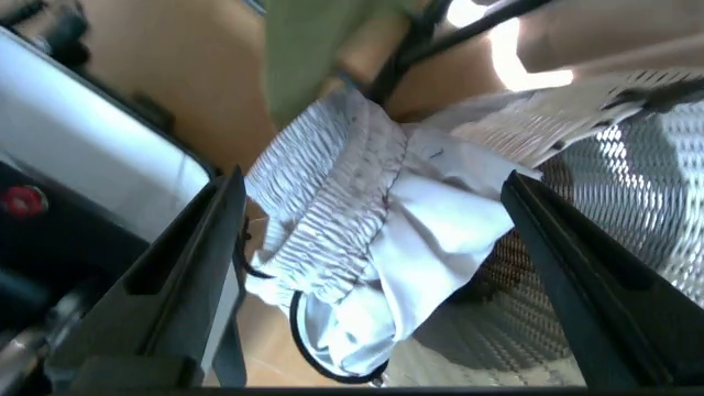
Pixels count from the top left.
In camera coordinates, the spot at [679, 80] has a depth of 23 centimeters.
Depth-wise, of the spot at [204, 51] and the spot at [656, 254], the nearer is the spot at [656, 254].
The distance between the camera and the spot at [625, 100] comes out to 24 centimeters.
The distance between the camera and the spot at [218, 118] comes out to 59 centimeters.
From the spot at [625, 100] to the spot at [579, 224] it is 19 centimeters.
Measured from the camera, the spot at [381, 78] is 62 centimeters away.
